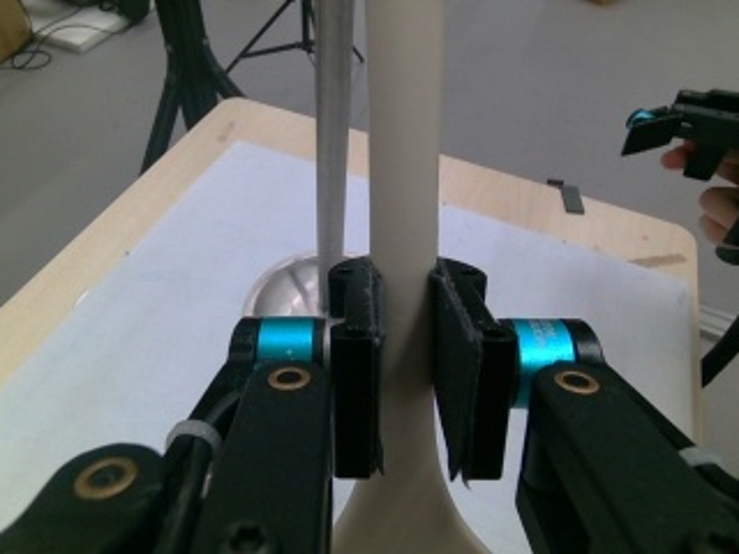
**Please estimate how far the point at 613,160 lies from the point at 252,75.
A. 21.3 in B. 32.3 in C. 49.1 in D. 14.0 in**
C. 49.1 in

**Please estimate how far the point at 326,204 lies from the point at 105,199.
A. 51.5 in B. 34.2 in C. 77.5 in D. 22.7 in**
A. 51.5 in

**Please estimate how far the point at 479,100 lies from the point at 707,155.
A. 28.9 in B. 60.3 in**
B. 60.3 in

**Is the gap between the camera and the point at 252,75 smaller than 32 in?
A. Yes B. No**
B. No

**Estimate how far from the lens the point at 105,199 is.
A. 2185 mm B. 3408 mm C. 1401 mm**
C. 1401 mm

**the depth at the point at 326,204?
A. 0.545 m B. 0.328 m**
B. 0.328 m

